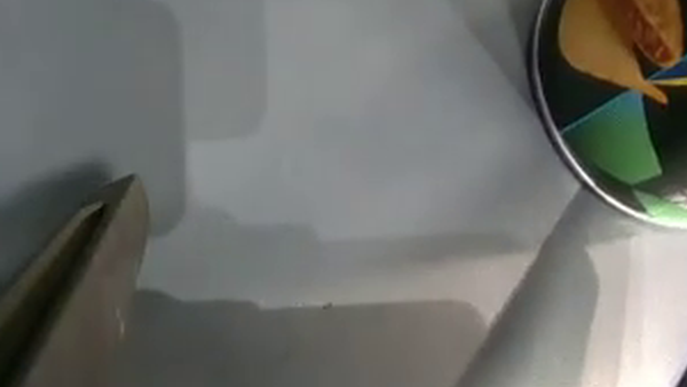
Query: the depth at the point at (x=133, y=51)? A rough figure will do.
Result: About 14 cm
Query: The point at (x=562, y=259) is how far from the camera? A rough figure will do.
Result: About 15 cm
Query: From the camera's point of view, is the point at (x=488, y=21) more than 30 cm away? Yes or no?
Result: No
Query: Looking at this photo, what's the depth of the point at (x=589, y=138)? A rough figure will do.
Result: About 15 cm
Query: What is the distance between the camera and the point at (x=67, y=101)? A rough figure will do.
Result: About 14 cm
